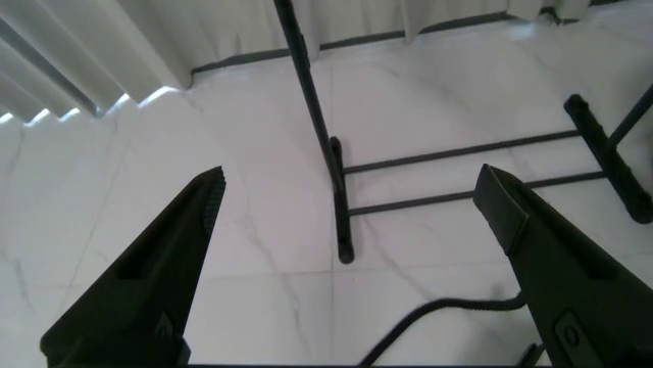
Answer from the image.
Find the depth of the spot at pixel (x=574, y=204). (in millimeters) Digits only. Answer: 810
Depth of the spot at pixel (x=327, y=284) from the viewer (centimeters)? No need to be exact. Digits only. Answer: 83
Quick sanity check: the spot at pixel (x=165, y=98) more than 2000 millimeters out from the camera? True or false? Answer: False
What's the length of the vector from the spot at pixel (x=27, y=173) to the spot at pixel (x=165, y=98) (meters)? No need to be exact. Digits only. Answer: 0.58
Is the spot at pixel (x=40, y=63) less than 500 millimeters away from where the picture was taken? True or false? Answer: False
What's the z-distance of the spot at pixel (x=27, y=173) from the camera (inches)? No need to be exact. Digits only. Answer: 49
